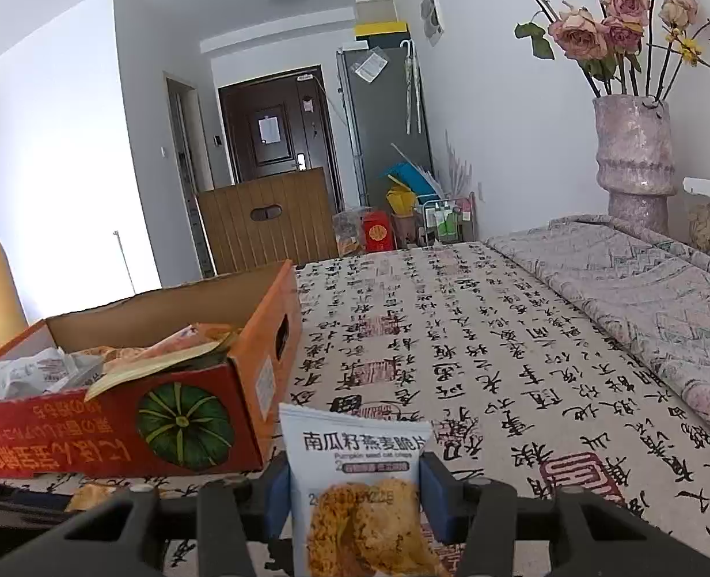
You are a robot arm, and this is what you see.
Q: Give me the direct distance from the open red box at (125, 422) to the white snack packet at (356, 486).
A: 16 cm
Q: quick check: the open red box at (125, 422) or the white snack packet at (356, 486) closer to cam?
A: the white snack packet
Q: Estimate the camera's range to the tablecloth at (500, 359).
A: 31 cm
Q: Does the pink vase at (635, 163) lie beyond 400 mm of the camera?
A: yep
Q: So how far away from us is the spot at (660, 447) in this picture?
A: 18 cm
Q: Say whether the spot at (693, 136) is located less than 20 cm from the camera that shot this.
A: nope
